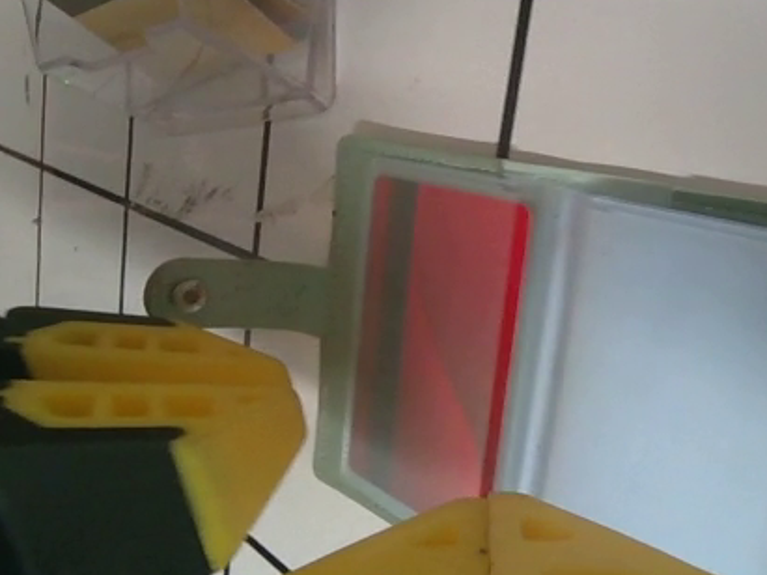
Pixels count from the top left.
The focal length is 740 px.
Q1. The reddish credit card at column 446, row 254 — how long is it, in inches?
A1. 3.4 inches.

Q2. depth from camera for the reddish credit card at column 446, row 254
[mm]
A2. 186 millimeters.

